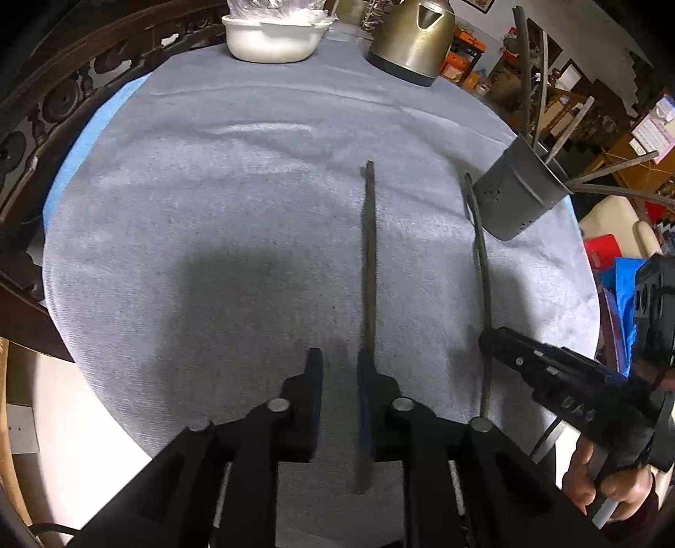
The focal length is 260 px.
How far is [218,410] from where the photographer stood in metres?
0.114

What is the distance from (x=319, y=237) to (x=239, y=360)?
0.092 metres

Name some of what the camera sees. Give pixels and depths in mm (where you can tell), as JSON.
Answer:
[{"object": "grey-clothed tabletop", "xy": [210, 210], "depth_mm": 156}, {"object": "white bowl", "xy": [274, 38]}]

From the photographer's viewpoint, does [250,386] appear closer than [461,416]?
Yes

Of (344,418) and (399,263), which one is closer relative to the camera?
(344,418)

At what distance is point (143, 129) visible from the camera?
0.170 meters

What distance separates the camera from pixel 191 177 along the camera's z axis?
6.40 inches

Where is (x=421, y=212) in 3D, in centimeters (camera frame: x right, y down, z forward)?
(7.2, -6.6, 20.4)

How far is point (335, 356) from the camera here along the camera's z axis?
0.142m

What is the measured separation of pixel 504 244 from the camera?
224mm

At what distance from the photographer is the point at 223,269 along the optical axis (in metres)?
0.144

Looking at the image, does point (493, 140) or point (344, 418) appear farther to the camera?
point (493, 140)

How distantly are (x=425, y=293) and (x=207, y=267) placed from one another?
14.4cm

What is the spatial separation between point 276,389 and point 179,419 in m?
0.058

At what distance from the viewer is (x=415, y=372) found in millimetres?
150

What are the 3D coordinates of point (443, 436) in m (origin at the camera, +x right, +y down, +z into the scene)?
(0.032, 0.043, 0.063)

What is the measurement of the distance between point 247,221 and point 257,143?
87 mm

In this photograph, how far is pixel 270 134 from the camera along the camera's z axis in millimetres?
200
